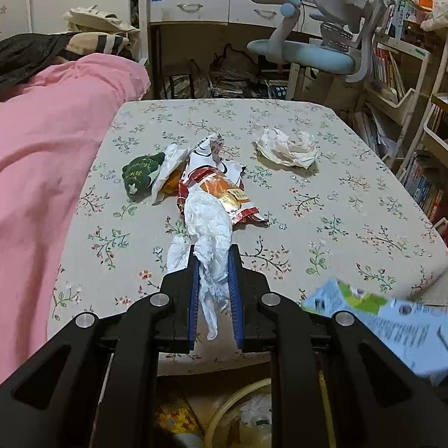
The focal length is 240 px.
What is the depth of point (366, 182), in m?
0.333
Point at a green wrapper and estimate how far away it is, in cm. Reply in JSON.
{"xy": [139, 171], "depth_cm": 28.0}
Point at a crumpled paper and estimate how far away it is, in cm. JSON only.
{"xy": [287, 148], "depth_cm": 33.5}
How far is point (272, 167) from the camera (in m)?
0.351
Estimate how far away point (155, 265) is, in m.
0.217
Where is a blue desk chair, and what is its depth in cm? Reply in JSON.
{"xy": [323, 49], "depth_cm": 66.9}
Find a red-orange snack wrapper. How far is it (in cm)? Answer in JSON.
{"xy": [220, 187], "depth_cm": 27.6}
